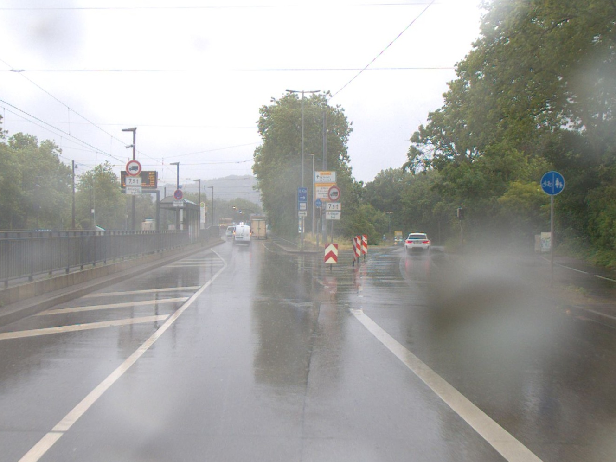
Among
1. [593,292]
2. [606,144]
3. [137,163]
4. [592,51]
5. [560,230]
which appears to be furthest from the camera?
[560,230]

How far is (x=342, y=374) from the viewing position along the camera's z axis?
2907 cm

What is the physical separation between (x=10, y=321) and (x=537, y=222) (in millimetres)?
48393

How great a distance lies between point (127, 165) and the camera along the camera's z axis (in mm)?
28059

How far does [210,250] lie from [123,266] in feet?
18.0

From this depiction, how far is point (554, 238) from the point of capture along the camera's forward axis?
166 ft

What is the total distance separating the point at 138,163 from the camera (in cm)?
2808

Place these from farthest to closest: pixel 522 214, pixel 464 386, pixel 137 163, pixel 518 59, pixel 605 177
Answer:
pixel 522 214, pixel 605 177, pixel 137 163, pixel 518 59, pixel 464 386

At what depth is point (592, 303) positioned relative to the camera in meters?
15.1

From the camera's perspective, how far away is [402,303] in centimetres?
2921

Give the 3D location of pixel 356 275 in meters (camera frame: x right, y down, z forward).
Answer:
(2.14, 1.91, 33.78)

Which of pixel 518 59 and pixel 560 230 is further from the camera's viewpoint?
pixel 560 230

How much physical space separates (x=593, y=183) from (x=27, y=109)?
1067 inches

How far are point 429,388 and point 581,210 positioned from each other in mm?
34018

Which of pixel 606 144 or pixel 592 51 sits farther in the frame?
pixel 606 144

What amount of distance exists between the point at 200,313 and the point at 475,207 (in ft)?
107

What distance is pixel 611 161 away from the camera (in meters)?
37.6

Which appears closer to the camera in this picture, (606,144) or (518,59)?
(518,59)

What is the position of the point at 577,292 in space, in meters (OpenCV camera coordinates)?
(6.30, 1.37, 17.84)

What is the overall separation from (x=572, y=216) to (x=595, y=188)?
1074 centimetres

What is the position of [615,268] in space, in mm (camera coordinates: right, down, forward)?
(10872, 1274, 27034)

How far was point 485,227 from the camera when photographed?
186 ft

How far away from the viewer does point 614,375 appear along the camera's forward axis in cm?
858
